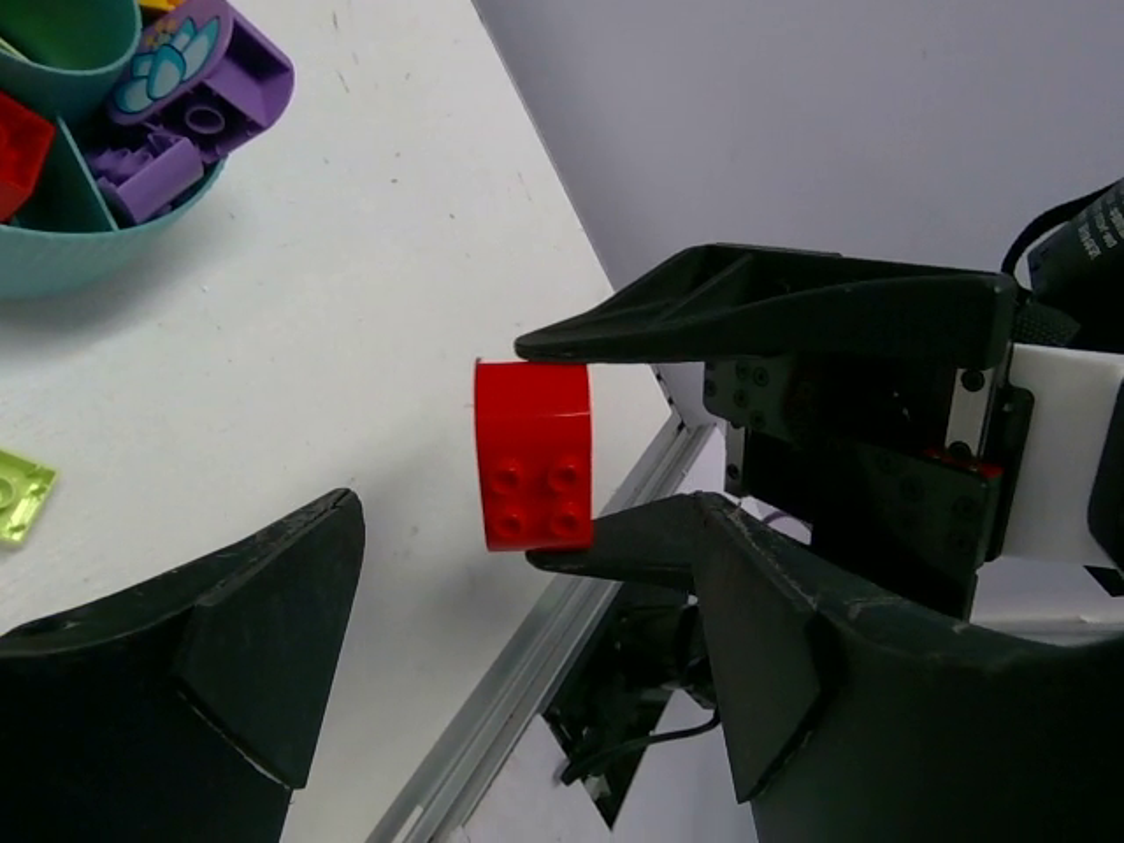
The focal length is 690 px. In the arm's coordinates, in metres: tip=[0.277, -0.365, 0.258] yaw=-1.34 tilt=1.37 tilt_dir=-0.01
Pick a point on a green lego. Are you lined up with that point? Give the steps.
Green lego: pixel (28, 487)
Spot straight below the gripper: (109, 596)
Offset right in the picture ~ -0.043 m
Offset up in the picture ~ 0.036 m
Picture right, in the arm's axes = (cos(yaw), sin(yaw)) = (cos(-1.34), sin(-1.34)) = (0.229, -0.973)
Picture up, in the arm's axes = (-sin(yaw), cos(yaw)) = (0.973, 0.229)
Move = offset right * picture right + offset up * picture up = -0.043 * (0.229, -0.973) + 0.036 * (0.973, 0.229) = (0.025, 0.050) m
Goal = tip + move = (0.277, -0.365) + (0.025, 0.050) = (0.302, -0.315) m
Length of the move = sqrt(0.025**2 + 0.050**2) = 0.056 m
Lined up (within 0.02 m)? 0.056 >= 0.02, so no
